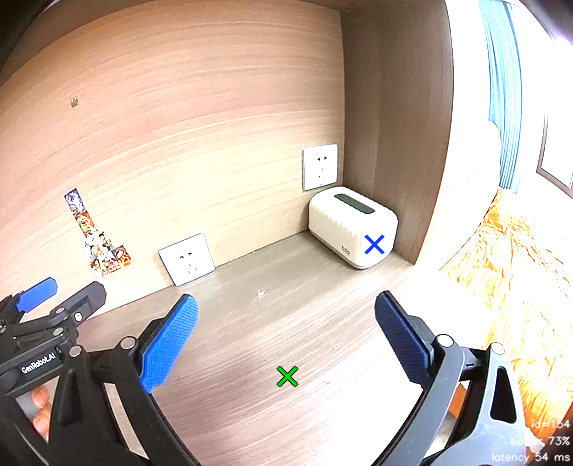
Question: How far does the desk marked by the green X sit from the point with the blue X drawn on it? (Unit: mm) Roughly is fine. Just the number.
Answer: 249

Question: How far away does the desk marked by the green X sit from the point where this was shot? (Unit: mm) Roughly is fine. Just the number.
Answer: 242

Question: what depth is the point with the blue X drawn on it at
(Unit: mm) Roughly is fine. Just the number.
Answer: 351

